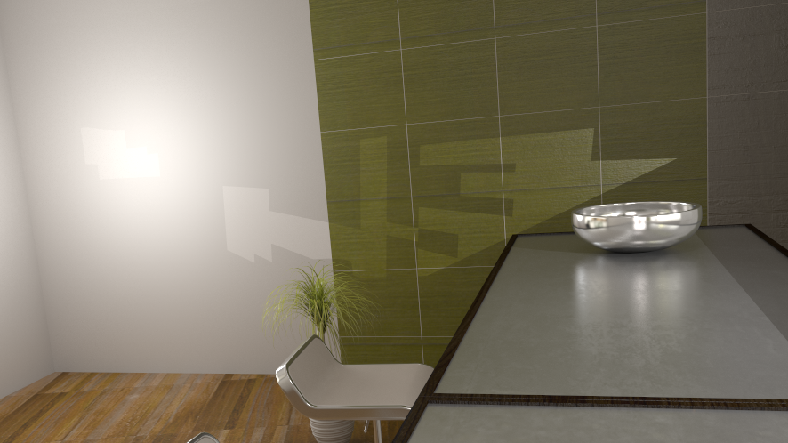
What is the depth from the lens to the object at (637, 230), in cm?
202.5
